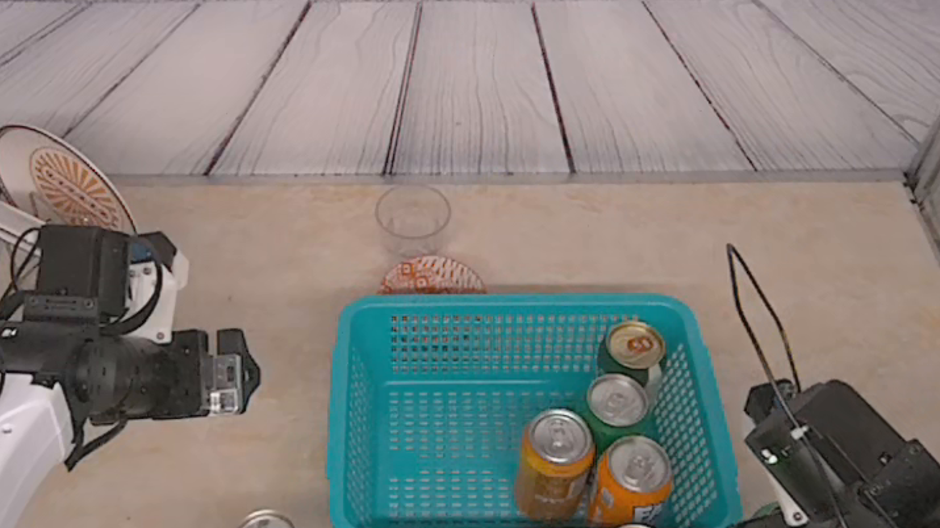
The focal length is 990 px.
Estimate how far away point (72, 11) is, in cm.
108.8
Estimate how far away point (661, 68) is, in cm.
114.4
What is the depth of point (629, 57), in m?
1.13
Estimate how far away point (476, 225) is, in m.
1.20
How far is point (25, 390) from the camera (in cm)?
56.2
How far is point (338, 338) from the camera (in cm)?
96.3
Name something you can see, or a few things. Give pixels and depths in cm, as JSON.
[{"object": "brown gold drink can", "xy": [634, 347], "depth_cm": 93.4}, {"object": "red patterned bowl", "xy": [420, 275], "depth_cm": 109.1}, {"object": "clear plastic cup", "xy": [412, 218], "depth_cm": 115.3}, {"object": "patterned upright plate", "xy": [36, 172], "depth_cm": 105.9}]
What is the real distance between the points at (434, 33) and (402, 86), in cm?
8.3
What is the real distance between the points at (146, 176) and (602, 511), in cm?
72.3
